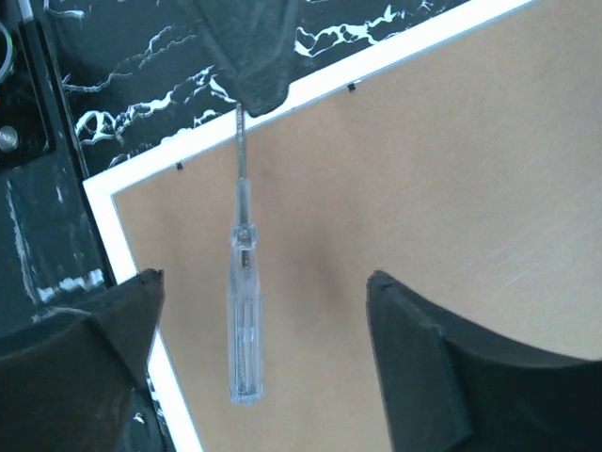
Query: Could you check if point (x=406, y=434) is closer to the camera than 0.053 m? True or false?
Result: false
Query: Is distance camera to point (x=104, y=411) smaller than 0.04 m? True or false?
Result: false
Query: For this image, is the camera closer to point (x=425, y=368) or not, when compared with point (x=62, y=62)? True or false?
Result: true
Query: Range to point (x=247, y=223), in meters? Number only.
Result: 0.294
